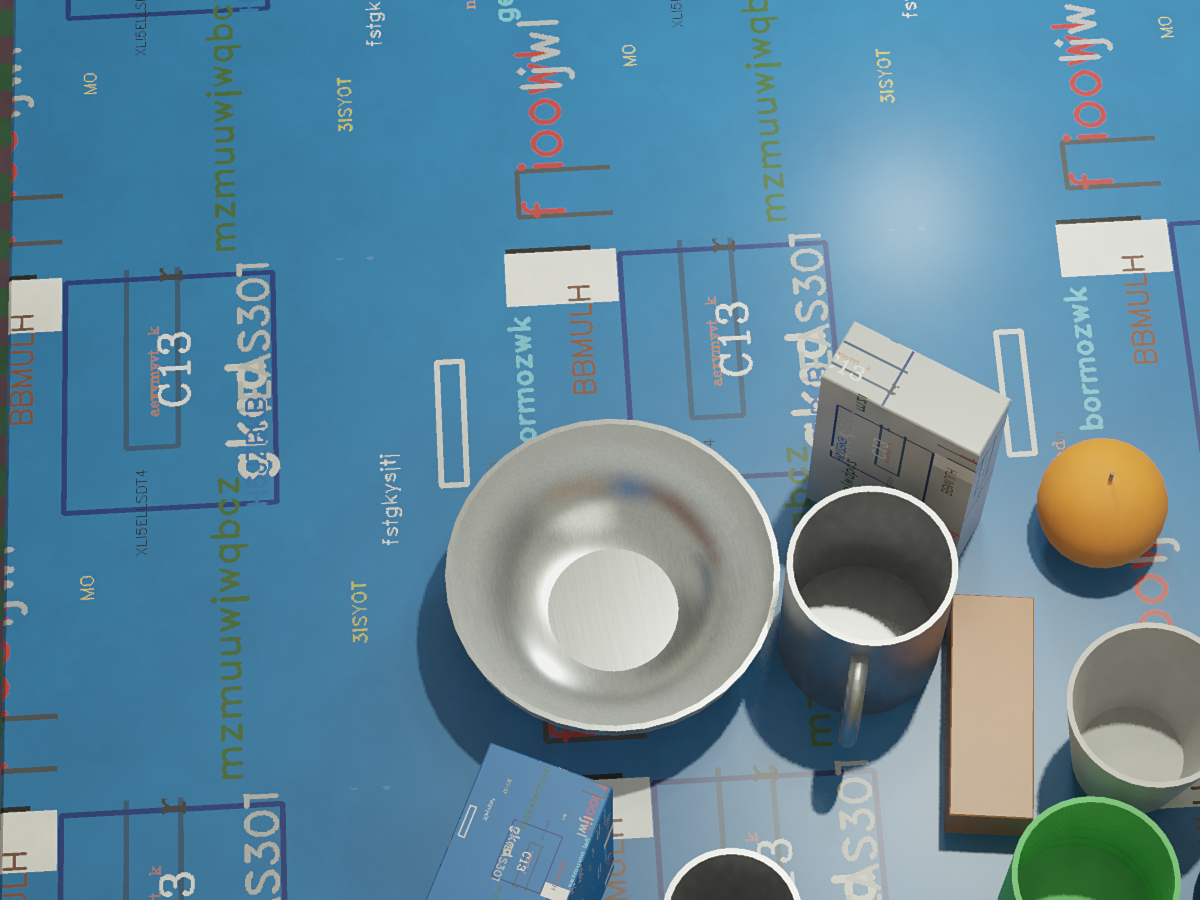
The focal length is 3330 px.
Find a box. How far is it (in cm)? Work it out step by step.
Location: (906, 430)
Edges: (818, 404), (991, 474)
Span in pixels = √((991 - 818)² + (474 - 404)²) = 187 px
True span ≈ 10.3 cm
Distance = focal length × true span / span in pixels = 3330 × 10.3 / 187 = 183.4 cm
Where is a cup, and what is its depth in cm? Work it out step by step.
Location: (1136, 715)
Edges: (1133, 624), (1133, 806)
Span in pixels = 806 - 624 = 182 px
True span ≈ 9.8 cm
Distance = focal length × true span / span in pixels = 3330 × 9.8 / 182 = 179.3 cm
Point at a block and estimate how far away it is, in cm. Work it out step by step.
Location: (989, 715)
Edges: (989, 596), (989, 833)
Span in pixels = 833 - 596 = 237 px
True span ≈ 13.2 cm
Distance = focal length × true span / span in pixels = 3330 × 13.2 / 237 = 185.5 cm
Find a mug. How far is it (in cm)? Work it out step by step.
Location: (865, 592)
Edges: (782, 596), (942, 636)
Span in pixels = √((942 - 782)² + (636 - 596)²) = 165 px
True span ≈ 8.9 cm
Distance = focal length × true span / span in pixels = 3330 × 8.9 / 165 = 179.6 cm
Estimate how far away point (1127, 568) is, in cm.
188.6
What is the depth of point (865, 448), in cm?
180.2
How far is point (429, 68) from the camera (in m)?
2.018
